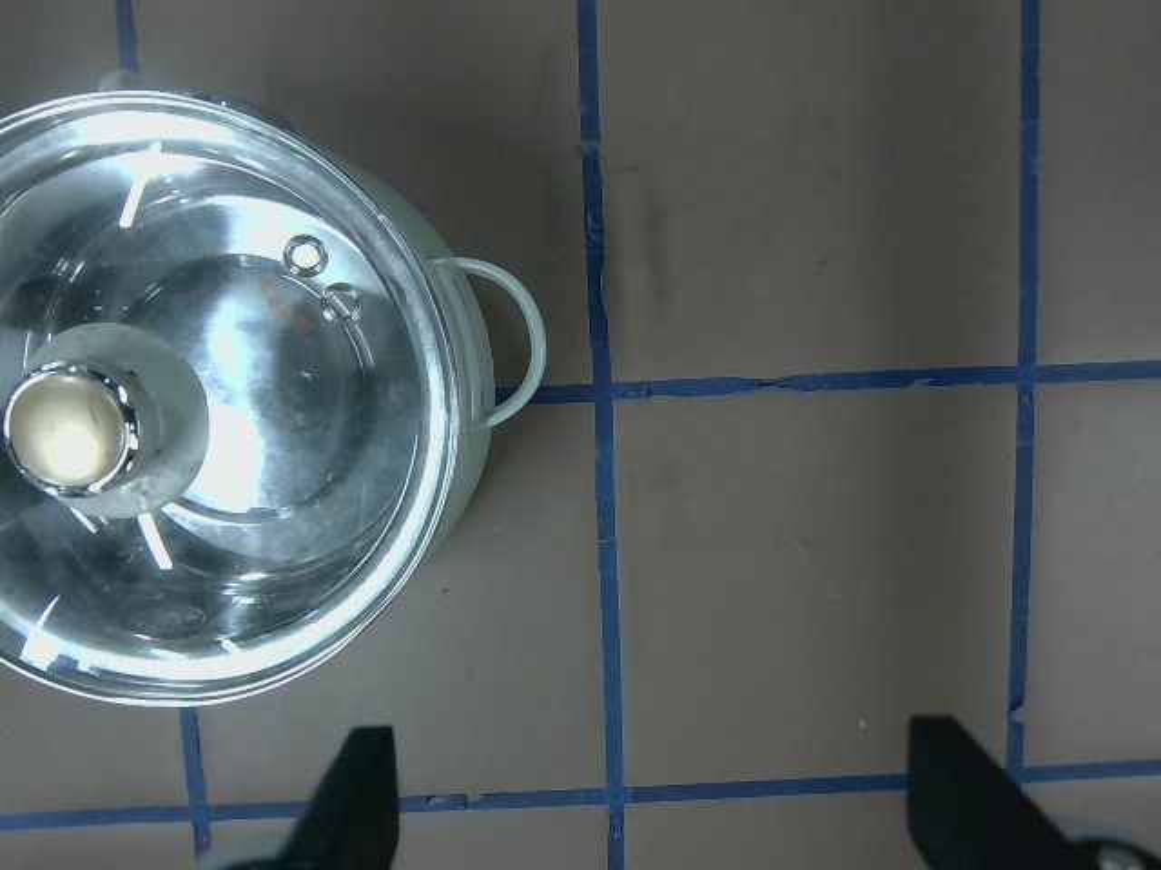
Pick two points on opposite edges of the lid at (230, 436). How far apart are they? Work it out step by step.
Physical span ≈ 23.1 cm
Endpoints: (230, 109), (230, 696)
Span in pixels = 696 - 109 = 587 px
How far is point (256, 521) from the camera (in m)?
0.42
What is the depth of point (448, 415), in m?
0.33
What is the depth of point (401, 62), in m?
0.44
